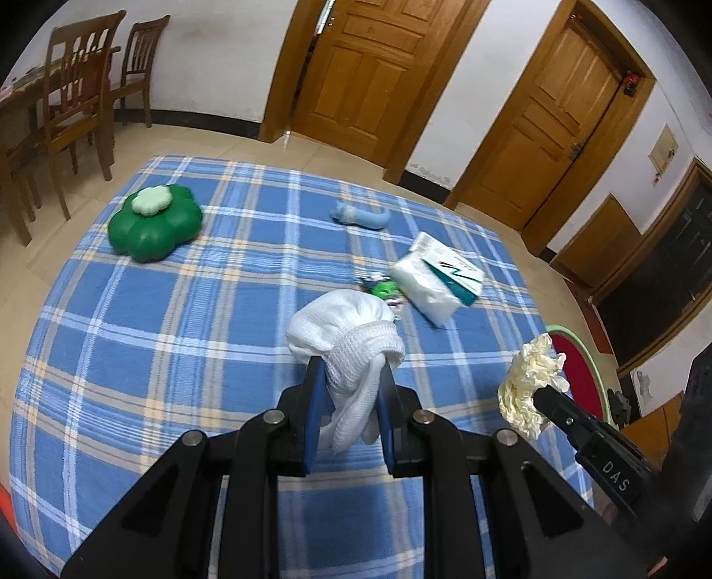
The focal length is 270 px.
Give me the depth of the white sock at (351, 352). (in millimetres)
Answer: 110
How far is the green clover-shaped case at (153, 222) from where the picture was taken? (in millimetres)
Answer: 175
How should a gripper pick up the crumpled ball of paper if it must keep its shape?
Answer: Close the jaws gently around it, stopping at light contact so it isn't crushed.
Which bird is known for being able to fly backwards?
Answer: The hummingbird
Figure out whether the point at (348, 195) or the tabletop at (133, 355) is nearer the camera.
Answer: tabletop at (133, 355)
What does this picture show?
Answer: Black gripper jaws hold a bunched white cloth item over a table with a checked cloth and a few small objects, in a room with wooden doors and chairs.
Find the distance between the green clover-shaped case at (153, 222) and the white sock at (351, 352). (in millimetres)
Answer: 193
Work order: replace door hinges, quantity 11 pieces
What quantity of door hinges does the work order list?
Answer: 11 pieces
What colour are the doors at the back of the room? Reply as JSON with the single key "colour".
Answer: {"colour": "brown"}
